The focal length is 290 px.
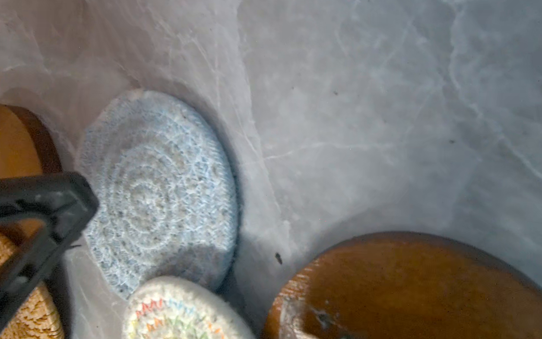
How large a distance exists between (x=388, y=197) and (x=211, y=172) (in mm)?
74

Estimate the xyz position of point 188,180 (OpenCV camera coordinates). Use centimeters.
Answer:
(-3.7, 0.5, 13.7)

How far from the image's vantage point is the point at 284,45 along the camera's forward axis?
114 mm

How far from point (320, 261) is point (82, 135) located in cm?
14.5

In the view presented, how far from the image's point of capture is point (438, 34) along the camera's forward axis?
0.293ft

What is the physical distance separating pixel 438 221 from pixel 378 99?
0.04 meters

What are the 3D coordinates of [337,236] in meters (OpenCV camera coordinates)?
(0.025, 0.024, 0.106)

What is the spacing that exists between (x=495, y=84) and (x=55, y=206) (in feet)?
0.47

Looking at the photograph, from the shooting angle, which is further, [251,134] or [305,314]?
[251,134]

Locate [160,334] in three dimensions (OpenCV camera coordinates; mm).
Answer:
(-51, 72, 134)

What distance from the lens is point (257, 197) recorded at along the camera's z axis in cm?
12.3

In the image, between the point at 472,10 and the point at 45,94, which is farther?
the point at 45,94

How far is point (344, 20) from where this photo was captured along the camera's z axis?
0.10 meters

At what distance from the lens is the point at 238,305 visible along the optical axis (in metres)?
0.13

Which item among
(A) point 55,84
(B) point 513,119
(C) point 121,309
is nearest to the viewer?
(B) point 513,119

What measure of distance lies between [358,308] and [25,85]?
0.24 m

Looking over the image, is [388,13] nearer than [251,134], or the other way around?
[388,13]

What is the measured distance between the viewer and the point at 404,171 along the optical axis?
95mm

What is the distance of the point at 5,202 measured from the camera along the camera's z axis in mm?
93

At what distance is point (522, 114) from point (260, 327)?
0.12 meters

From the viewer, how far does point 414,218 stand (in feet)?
0.31

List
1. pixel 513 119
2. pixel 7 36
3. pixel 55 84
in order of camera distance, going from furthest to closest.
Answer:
pixel 7 36 > pixel 55 84 > pixel 513 119

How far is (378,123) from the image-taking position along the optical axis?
0.322 feet
